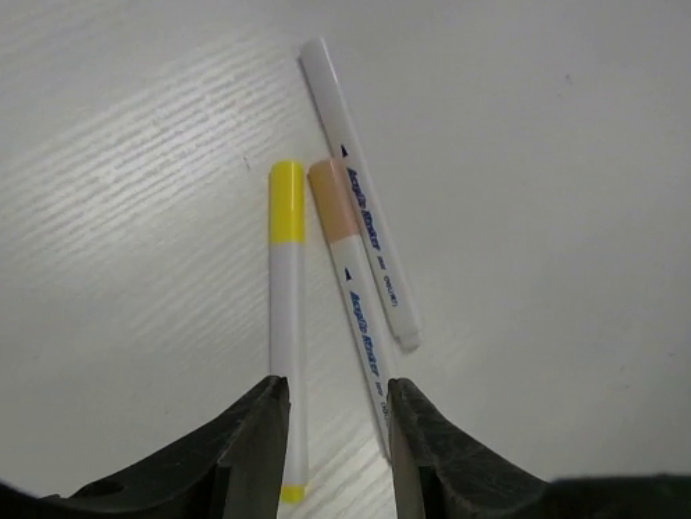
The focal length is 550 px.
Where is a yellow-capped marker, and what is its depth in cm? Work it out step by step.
Position in the image: (287, 177)
Endpoints: (286, 162), (290, 501)
Size in pixels = sqrt((290 - 286)**2 + (501 - 162)**2) = 339 px
Physical size ~ 12.0 cm
Distance = focal length * physical size / size in pixels = 550 * 12.0 / 339 = 19.5 cm
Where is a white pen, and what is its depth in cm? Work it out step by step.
Position in the image: (401, 306)
Endpoints: (308, 42), (414, 347)
Size in pixels = sqrt((414 - 308)**2 + (347 - 42)**2) = 323 px
Physical size ~ 12.3 cm
Distance = focal length * physical size / size in pixels = 550 * 12.3 / 323 = 20.9 cm
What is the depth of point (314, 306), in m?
0.20
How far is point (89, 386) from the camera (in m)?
0.17
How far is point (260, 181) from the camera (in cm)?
19.8
